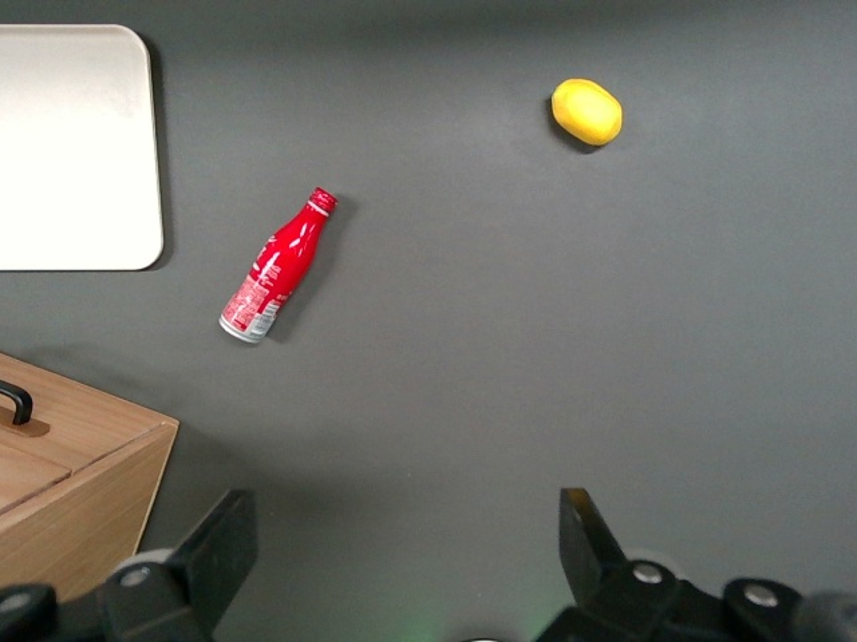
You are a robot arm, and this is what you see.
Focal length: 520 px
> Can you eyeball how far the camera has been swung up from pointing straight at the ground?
7 deg.
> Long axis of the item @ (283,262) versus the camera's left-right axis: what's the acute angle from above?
55 deg.
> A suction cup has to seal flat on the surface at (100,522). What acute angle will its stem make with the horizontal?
3 deg.
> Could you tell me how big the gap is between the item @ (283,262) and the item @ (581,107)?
9.8 inches.
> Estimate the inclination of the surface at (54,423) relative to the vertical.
3 deg.
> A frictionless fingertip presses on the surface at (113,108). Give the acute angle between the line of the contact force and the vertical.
1 deg.
